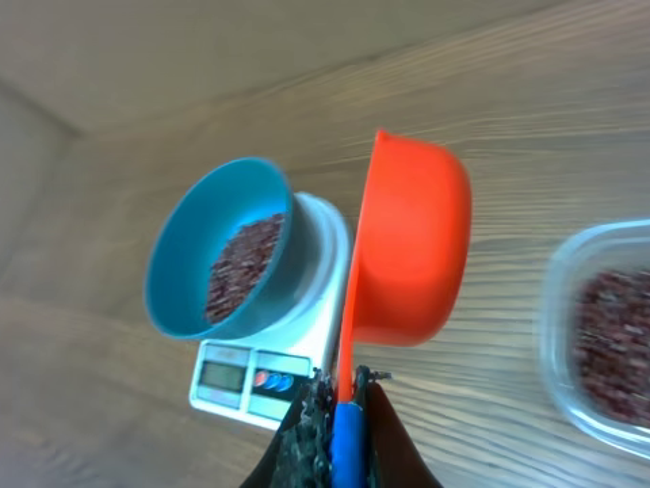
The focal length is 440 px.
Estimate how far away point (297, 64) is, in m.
0.592
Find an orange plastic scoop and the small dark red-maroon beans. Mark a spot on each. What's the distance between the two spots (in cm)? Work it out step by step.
Orange plastic scoop: at (406, 236), depth ≈ 11.6 cm
Small dark red-maroon beans: at (244, 258), depth ≈ 42.0 cm
Difference in the image plane ≈ 12.0 cm
Depth difference = 42.0 - 11.6 = 30.4 cm
Total distance = √(difference in the image plane² + depth difference²) = √(12.0² + 30.4²) = 32.7 cm
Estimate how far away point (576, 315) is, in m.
0.265
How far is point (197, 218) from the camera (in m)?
0.439
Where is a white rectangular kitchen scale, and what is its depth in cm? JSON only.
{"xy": [230, 380], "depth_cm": 41.2}
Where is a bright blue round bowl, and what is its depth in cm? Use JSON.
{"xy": [198, 231], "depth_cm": 44.3}
